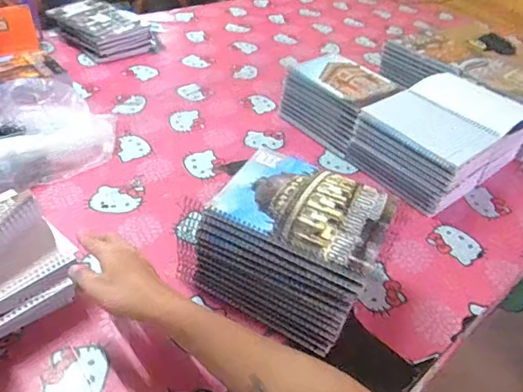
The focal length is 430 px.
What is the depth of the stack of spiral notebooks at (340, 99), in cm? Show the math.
Edge pixels: (281, 115), (401, 88)
Physical span ≈ 25.9 cm
Apparent span = √((401 - 281)² + (115 - 88)²) = 123 px
Distance from the camera = focal length · physical span / apparent span = 430 · 25.9 / 123 = 90.5 cm
